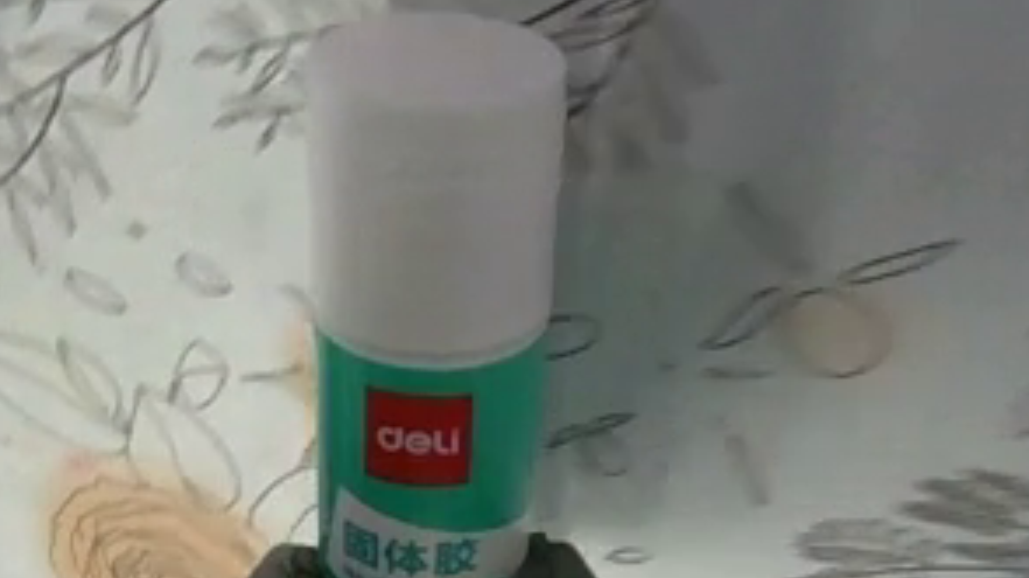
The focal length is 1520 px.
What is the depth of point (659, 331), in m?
0.139
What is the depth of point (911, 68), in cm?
11.4
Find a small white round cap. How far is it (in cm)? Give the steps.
Position in the image: (432, 85)
Edges: (435, 15), (435, 359)
Apparent size = 359 - 15 = 344 px
Physical size ≈ 2.6 cm
Distance = focal length · physical size / apparent size = 1520 · 2.6 / 344 = 11.5 cm
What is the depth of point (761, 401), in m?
0.139
